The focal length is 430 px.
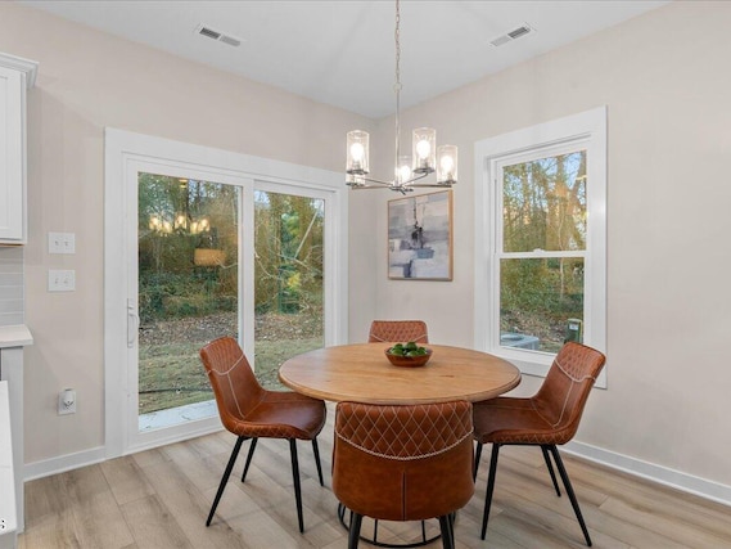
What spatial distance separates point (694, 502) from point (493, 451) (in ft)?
4.21

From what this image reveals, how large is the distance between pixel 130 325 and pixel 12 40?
185 centimetres

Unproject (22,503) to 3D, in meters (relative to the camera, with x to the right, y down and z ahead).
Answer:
(-1.67, 1.12, 2.11)

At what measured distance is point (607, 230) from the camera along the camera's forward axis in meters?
2.78

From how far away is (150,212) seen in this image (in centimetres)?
312

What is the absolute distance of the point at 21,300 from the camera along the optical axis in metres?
2.57

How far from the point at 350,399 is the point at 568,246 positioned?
7.18 ft

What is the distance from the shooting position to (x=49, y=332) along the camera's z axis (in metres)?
2.67

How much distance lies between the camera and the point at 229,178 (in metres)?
3.45

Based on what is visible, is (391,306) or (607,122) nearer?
(607,122)

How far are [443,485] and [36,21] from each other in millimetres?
3409

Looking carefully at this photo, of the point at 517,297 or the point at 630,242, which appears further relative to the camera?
the point at 517,297

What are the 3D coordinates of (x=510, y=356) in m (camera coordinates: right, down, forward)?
(1.16, 0.65, 3.36)

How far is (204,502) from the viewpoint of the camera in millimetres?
2329

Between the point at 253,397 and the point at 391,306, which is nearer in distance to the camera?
the point at 253,397

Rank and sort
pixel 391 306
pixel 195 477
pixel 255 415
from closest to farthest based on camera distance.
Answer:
pixel 255 415 → pixel 195 477 → pixel 391 306

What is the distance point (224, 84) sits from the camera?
3.39 m

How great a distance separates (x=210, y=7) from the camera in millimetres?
2590

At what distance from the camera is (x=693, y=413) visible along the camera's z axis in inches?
95.0

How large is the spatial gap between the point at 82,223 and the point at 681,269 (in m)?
3.71

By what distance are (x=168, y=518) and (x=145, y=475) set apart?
23.3 inches

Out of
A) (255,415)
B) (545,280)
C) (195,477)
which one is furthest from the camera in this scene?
(545,280)

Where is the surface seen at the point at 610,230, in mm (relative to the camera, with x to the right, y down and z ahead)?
(1616, -288, 2767)
